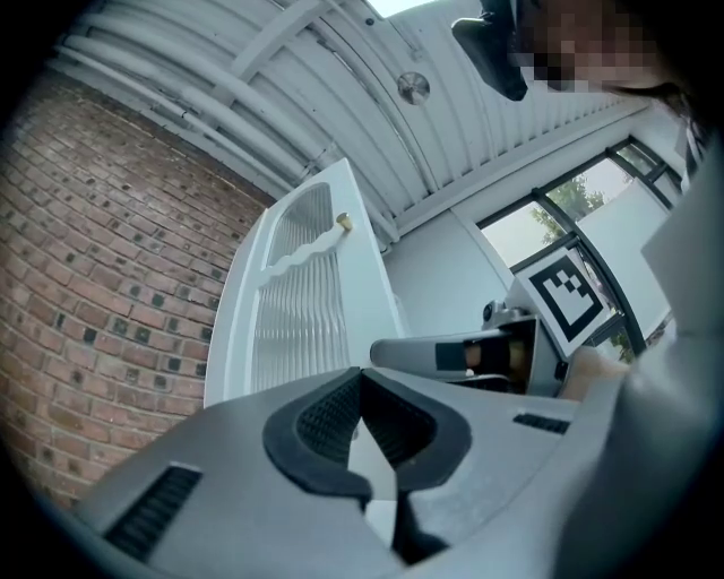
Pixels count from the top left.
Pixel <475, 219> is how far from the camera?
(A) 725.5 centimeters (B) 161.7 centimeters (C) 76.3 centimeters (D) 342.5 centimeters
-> B
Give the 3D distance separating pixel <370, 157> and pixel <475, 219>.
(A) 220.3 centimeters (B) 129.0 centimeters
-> B
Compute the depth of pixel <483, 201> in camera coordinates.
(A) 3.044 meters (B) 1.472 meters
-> B
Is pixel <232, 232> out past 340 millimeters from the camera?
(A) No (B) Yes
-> B
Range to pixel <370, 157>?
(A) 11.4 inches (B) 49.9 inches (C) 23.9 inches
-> B
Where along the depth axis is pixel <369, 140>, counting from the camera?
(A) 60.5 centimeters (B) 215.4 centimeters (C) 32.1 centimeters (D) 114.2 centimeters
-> D
